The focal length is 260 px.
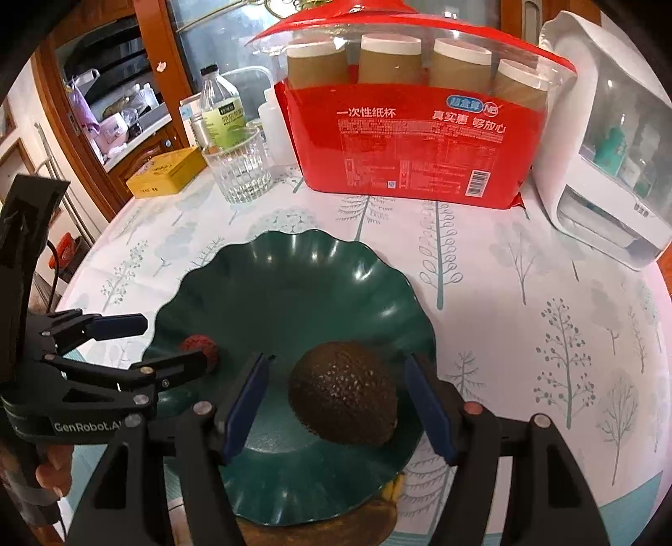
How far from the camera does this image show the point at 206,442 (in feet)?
0.199

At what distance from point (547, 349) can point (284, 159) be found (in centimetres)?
41.2

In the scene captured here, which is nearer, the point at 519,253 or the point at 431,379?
the point at 431,379

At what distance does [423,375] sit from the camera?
3.59 inches

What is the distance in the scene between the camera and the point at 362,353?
0.136 metres

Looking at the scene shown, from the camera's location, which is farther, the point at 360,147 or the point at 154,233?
the point at 154,233

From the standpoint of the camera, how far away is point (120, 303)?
251 millimetres

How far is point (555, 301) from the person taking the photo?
190mm

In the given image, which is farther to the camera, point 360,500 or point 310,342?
point 310,342

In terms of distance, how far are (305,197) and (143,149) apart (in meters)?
1.321

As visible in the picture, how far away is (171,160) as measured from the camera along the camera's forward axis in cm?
37.8

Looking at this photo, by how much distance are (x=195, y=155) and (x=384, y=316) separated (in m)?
0.459

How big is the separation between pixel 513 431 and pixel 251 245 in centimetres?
24.3

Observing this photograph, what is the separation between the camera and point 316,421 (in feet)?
0.416

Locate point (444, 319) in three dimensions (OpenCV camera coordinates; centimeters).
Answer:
(8.9, 2.5, 20.0)

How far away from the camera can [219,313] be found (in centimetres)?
21.7

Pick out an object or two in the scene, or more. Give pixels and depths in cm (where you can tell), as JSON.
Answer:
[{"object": "white appliance", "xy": [605, 160]}, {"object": "yellow box", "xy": [168, 173], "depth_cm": 34.6}, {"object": "ribbed glass", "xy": [240, 168]}, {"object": "red paper-cup pack", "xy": [416, 143], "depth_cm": 21.6}, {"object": "dark avocado", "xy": [343, 393], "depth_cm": 12.3}, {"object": "red lychee", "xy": [200, 345]}]

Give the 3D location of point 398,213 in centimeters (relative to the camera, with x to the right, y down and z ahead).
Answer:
(6.9, -8.5, 27.6)
